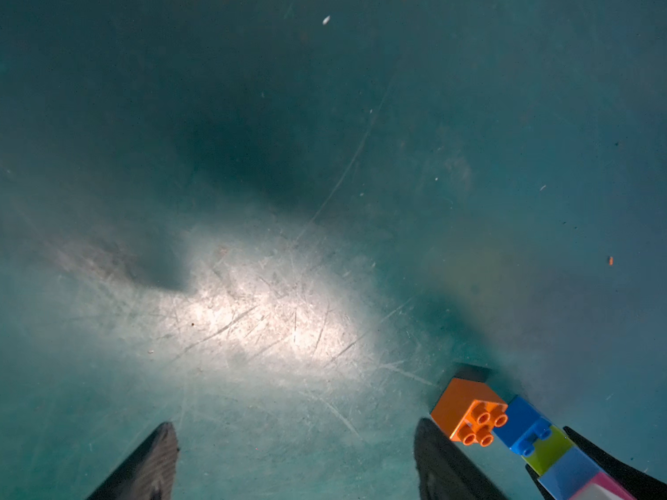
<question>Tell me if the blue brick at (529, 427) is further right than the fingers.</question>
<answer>Yes</answer>
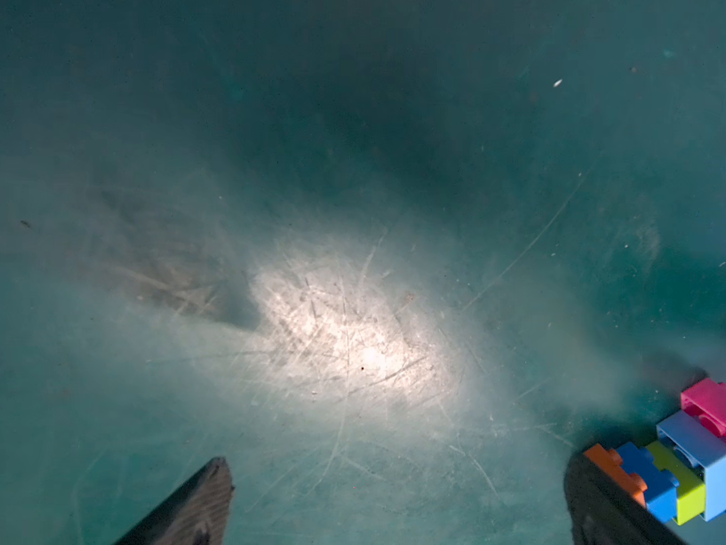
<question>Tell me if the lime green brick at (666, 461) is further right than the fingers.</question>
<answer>Yes</answer>
